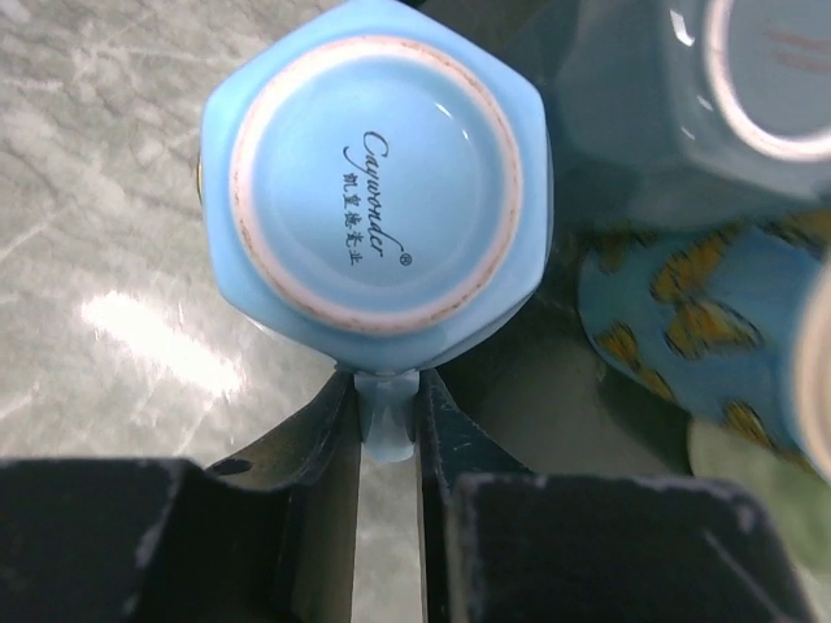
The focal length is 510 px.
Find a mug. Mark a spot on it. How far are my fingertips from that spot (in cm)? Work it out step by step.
Where the fingertips would meet: at (393, 375), depth ≈ 14.9 cm
Mug: at (377, 188), depth ≈ 8.6 cm
Forward = object depth - fingertip depth = 8.6 - 14.9 = -6.3 cm
Right of the fingertips ≈ 0.0 cm
Down from the fingertips ≈ -3.9 cm
Straight-line distance = sqrt(forward^2 + right^2 + down^2) = sqrt((-6.3)^2 + 0.0^2 + (-3.9)^2) = 7.4 cm
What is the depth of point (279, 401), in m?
0.21
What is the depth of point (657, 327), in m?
0.17
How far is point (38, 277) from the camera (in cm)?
19.1
